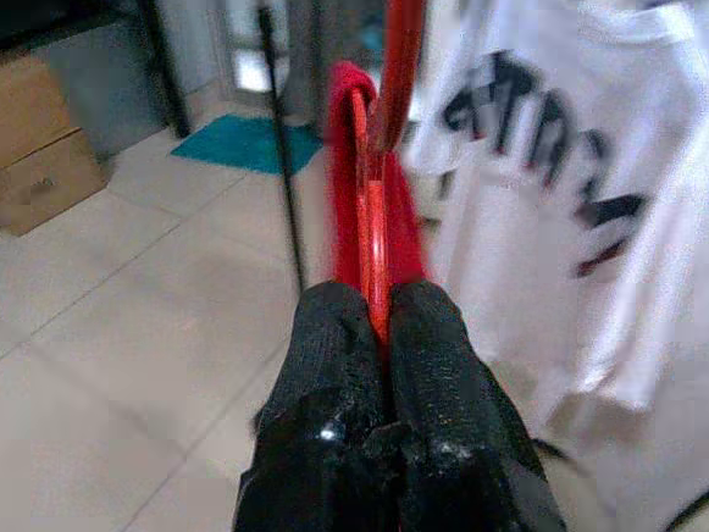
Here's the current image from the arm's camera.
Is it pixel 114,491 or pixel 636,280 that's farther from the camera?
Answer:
Pixel 114,491.
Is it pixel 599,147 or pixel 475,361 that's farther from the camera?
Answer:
Pixel 599,147.
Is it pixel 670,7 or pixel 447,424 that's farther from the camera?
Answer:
Pixel 670,7.
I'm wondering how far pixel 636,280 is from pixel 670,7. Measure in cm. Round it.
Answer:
21 centimeters.
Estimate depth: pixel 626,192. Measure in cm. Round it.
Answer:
43 centimeters.
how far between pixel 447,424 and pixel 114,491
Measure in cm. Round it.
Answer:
100 centimeters.
